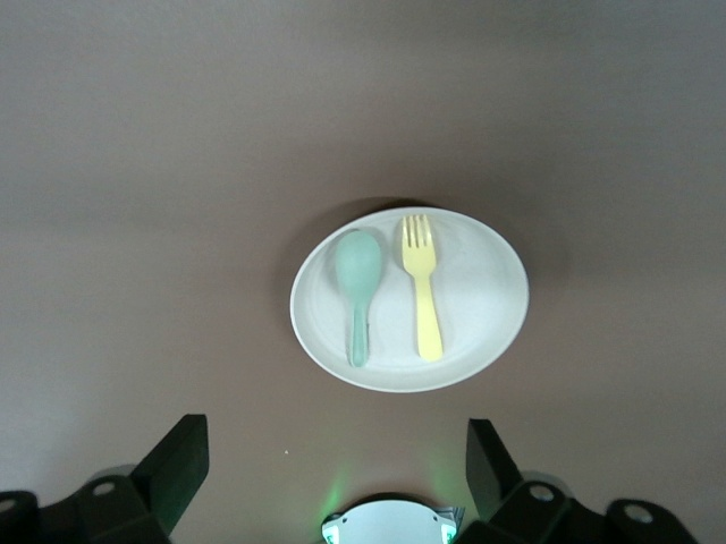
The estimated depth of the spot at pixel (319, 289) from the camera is 38.2 centimetres.
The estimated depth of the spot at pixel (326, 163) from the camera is 32.3 centimetres.
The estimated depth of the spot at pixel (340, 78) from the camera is 28.9 centimetres.
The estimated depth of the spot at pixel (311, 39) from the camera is 27.6 centimetres.
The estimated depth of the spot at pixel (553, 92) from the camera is 29.8 centimetres.
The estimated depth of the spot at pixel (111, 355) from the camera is 42.3 centimetres.
